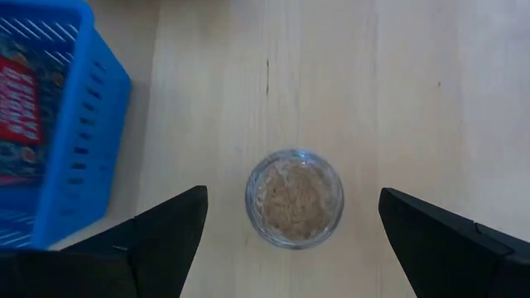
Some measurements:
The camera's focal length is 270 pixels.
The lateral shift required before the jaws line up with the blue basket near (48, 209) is 10.0 centimetres left.
